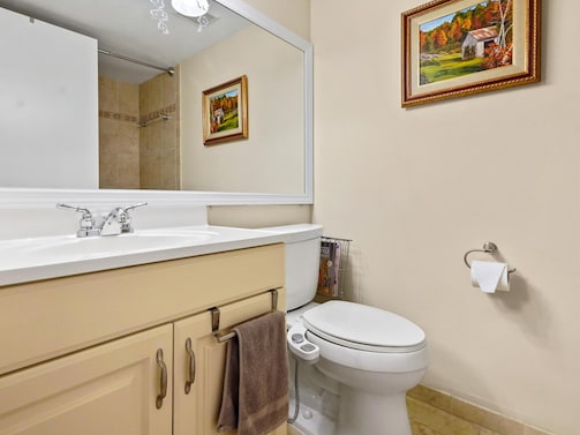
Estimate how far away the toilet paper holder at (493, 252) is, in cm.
126.0
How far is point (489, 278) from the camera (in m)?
1.179
